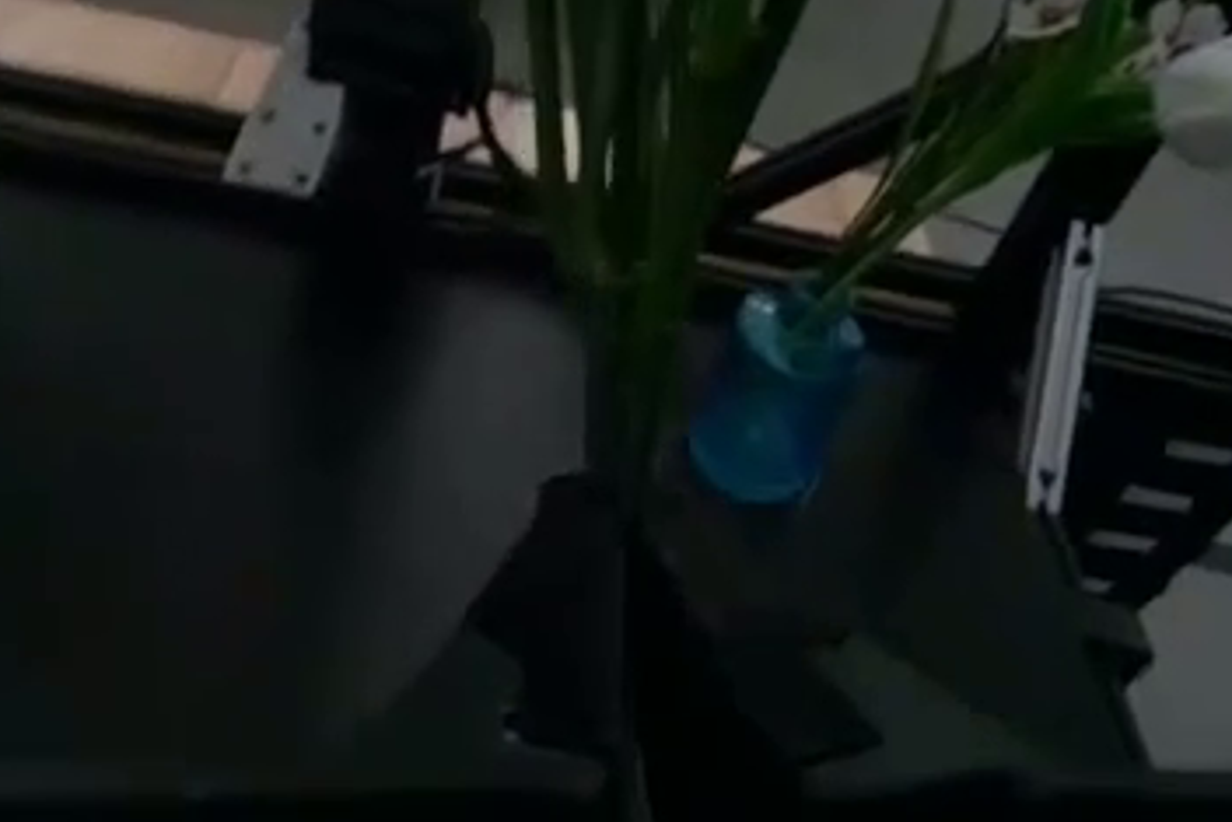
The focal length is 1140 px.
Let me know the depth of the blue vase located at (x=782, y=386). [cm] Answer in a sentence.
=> I'd say 47.4 centimeters.
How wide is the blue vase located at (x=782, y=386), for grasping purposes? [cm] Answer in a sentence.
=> It measures about 5.7 centimeters.
